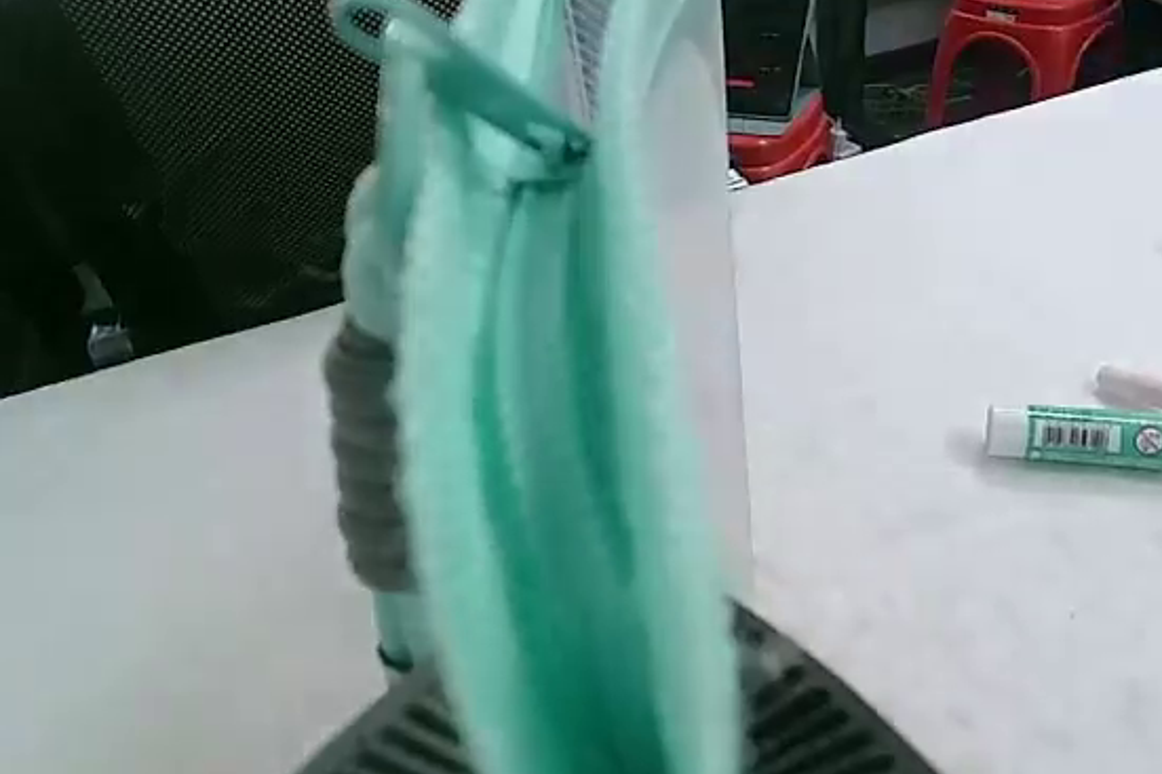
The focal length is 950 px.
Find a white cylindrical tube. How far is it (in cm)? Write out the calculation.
Pixel: (1154, 441)
Edge pixels: (1112, 466), (1116, 409)
Span in the image = sqrt((1116 - 1112)^2 + (466 - 409)^2) = 57 px
Real span: about 1.9 cm
Distance from the camera = focal length * real span / span in the image = 950 * 1.9 / 57 = 31.7 cm
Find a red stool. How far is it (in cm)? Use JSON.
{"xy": [1047, 13], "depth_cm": 153.6}
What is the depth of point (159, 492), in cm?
38.0
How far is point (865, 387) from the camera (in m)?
0.38
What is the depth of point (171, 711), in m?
0.29
